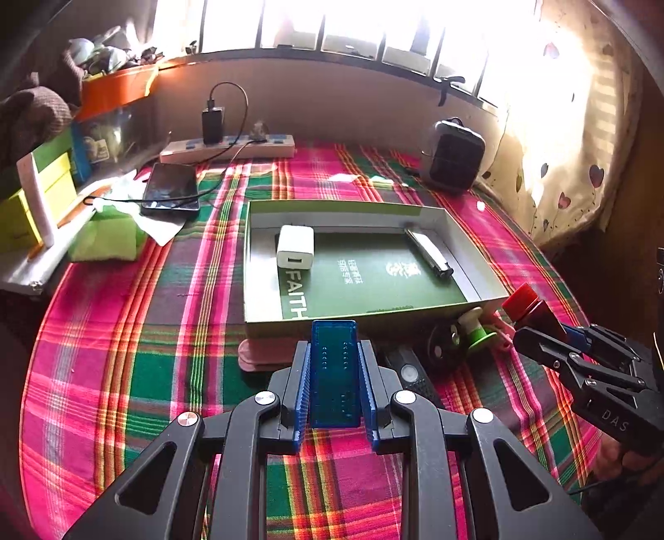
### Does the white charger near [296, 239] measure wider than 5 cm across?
No

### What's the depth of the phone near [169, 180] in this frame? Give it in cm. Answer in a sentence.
Relative to the camera, the phone near [169, 180] sits at a depth of 28.2 cm.

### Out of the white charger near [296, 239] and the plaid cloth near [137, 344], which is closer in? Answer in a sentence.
Of the white charger near [296, 239] and the plaid cloth near [137, 344], the one in front from the camera's view is the plaid cloth.

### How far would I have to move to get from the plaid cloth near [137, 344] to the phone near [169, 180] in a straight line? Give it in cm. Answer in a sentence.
From the plaid cloth near [137, 344] to the phone near [169, 180] it is 23.7 cm.

